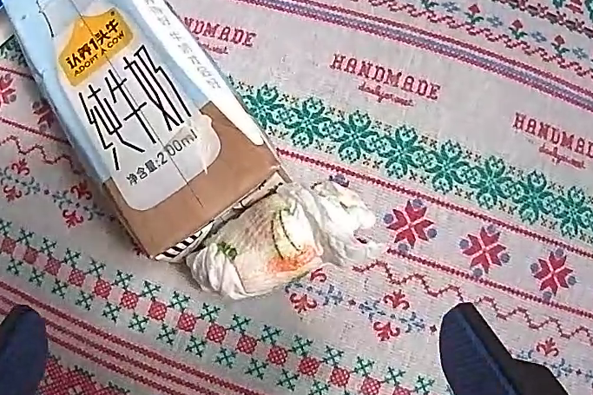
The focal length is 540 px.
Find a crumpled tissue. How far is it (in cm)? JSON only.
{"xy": [282, 237], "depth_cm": 15.0}
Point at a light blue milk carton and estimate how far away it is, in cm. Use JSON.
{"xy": [135, 107], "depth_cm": 16.4}
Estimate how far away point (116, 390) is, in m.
0.176
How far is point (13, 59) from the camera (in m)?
0.213
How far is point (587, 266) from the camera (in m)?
0.164
